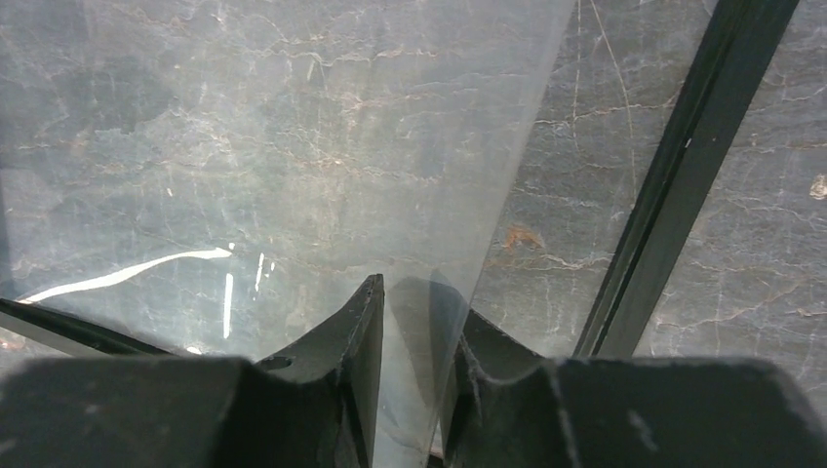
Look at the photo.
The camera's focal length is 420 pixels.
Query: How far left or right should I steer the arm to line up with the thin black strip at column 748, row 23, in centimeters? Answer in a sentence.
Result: The TCP must translate sideways to align with the thin black strip at column 748, row 23, by 13.5 cm to the right.
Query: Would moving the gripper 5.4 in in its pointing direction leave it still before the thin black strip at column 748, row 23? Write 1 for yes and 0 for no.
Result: 0
